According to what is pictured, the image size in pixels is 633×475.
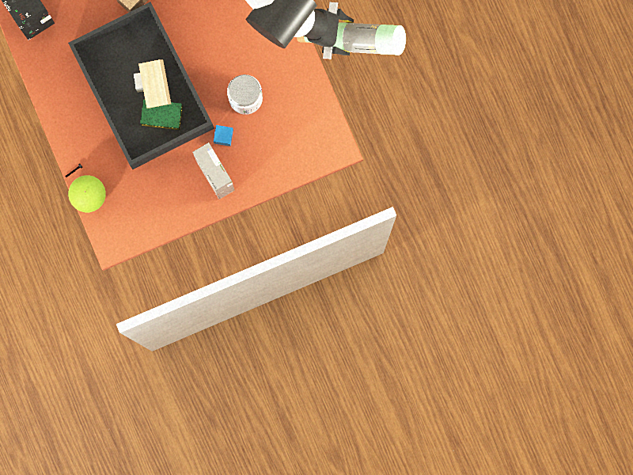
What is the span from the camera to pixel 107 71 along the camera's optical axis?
5.022 m

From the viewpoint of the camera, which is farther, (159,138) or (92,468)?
(92,468)

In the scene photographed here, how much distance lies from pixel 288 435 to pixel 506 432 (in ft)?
1.814

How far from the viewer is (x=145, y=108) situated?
4984 millimetres

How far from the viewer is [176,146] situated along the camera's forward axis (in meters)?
4.991

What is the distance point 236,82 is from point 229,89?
0.022 metres

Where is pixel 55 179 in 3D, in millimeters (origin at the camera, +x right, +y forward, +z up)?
(-667, 5848, 149)

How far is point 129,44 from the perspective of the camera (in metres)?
5.027

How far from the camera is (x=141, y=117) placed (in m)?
4.983

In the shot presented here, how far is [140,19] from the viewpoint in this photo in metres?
5.033

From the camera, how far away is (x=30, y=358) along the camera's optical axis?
19.050ft

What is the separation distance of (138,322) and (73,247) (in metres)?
1.018

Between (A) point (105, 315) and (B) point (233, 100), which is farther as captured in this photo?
(A) point (105, 315)

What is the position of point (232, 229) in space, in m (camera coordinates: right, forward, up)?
(-0.215, 5.836, 0.021)

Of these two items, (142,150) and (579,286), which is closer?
(142,150)

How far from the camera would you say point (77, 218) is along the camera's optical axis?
19.156 feet

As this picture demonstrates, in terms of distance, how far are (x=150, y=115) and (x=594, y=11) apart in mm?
1442

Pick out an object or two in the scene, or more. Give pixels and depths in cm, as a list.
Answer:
- jar [244, 94]: 490.5 cm
- sponge [162, 115]: 498.3 cm
